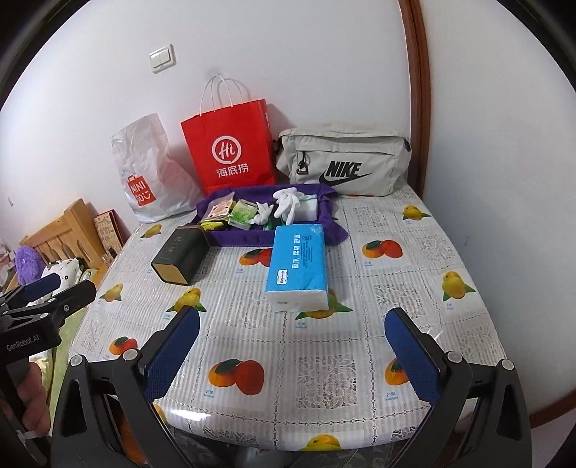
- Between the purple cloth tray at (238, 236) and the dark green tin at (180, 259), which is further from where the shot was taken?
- the purple cloth tray
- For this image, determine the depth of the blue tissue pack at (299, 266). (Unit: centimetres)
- 33.4 cm
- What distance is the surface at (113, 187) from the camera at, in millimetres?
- 709 mm
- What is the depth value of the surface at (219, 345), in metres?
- 0.308 m
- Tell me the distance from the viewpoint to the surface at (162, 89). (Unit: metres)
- 0.503 m
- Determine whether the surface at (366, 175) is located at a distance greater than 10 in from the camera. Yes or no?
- yes
